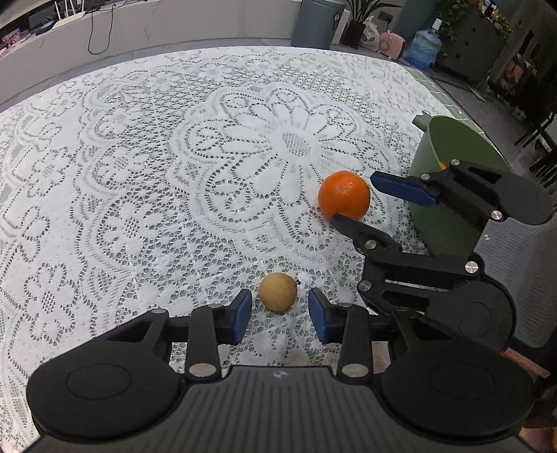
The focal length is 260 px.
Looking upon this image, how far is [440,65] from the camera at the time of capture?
1882 mm

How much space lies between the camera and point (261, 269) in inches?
7.47

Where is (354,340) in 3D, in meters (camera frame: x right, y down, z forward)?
(0.024, 0.035, 0.076)

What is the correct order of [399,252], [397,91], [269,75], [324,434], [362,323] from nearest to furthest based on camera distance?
[324,434], [362,323], [399,252], [269,75], [397,91]

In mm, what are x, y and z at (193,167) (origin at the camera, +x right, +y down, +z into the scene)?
(-77, -59, 219)

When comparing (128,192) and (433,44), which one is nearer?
(128,192)

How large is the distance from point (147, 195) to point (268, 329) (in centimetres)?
14.4

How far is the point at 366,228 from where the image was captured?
0.160 meters

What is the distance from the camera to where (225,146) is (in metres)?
0.239

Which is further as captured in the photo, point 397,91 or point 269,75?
point 397,91

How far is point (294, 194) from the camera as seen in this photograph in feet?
0.750

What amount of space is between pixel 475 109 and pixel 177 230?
9.310 ft

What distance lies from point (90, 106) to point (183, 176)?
0.639 feet

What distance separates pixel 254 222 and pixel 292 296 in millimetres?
71

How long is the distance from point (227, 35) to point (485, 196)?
1651mm

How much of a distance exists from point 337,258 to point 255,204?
0.265ft

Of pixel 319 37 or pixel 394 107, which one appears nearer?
pixel 394 107

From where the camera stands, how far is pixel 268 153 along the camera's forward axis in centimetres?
24.4

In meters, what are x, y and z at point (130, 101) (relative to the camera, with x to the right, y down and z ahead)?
(-0.182, -0.160, 0.250)

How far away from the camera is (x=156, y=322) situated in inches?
3.31

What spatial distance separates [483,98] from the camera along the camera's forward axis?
87.94 inches

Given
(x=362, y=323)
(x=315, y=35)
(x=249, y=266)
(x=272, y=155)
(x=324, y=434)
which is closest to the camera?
(x=324, y=434)

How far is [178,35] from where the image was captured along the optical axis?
1078mm
